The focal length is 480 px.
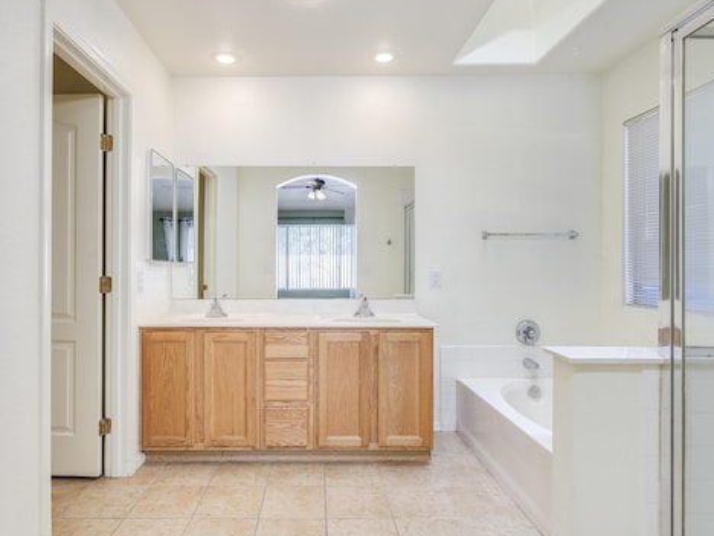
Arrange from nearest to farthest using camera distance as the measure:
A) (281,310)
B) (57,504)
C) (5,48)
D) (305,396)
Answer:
1. (5,48)
2. (57,504)
3. (305,396)
4. (281,310)

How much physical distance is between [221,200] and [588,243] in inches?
103

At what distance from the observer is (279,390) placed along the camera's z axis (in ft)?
9.20

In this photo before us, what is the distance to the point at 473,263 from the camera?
3479mm

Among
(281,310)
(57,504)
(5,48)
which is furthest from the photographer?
(281,310)

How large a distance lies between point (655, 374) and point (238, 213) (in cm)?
260

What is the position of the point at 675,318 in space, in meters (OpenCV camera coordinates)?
(1.05, 0.17, 1.70)

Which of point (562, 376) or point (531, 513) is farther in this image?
point (531, 513)

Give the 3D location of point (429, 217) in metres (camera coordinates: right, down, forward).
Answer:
(0.50, -0.36, 3.46)

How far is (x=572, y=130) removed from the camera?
349cm

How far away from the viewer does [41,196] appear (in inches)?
66.4

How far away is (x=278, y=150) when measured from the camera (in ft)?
11.0

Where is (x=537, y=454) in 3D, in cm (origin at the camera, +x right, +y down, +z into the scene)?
(80, 84, 224)

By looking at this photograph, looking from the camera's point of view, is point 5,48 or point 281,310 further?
point 281,310

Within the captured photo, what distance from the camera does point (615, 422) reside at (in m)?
1.70

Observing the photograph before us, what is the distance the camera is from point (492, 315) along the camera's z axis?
3.49 meters

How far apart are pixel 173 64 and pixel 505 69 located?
2254mm

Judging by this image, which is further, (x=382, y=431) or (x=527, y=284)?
(x=527, y=284)

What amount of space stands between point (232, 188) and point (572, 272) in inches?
97.8

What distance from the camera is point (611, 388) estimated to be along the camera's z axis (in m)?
1.70

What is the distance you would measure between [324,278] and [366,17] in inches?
65.9

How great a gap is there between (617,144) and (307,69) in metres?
2.15

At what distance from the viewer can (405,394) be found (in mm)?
2851
